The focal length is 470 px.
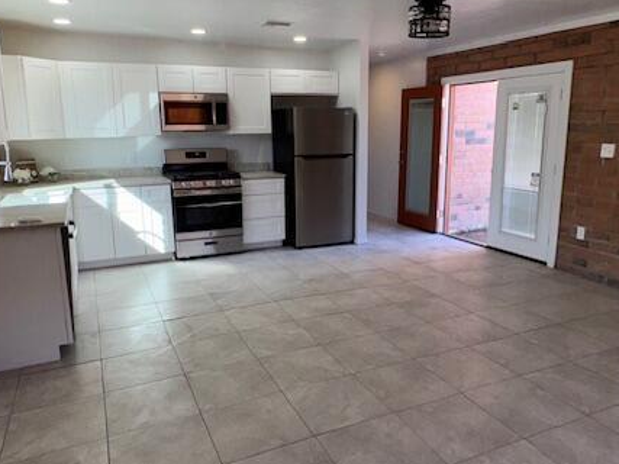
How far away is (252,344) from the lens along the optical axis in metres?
3.22

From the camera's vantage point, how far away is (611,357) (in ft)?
9.66

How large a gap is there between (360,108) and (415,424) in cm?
401

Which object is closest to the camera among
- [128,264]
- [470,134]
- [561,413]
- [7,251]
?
[561,413]

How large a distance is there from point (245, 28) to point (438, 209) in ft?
10.7

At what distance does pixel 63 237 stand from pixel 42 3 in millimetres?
2130

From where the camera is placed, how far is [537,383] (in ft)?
8.75

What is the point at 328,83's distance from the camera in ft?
19.0

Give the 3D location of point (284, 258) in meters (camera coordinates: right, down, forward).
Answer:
(-0.27, 0.29, 5.24)

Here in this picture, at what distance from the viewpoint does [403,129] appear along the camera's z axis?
6.53 m

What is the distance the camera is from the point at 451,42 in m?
5.45

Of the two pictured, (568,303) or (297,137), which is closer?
(568,303)

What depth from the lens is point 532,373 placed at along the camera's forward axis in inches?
109

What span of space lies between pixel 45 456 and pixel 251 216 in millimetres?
3480

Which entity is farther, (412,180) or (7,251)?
(412,180)

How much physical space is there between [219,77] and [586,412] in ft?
15.2

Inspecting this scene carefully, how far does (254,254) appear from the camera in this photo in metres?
5.43

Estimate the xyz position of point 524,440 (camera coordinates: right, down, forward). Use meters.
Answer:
(1.00, 0.97, 2.20)

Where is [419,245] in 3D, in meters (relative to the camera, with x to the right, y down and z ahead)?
(1.33, 0.16, 5.68)

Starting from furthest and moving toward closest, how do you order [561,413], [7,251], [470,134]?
[470,134] → [7,251] → [561,413]

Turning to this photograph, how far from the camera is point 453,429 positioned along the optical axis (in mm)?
2284

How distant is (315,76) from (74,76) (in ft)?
8.55
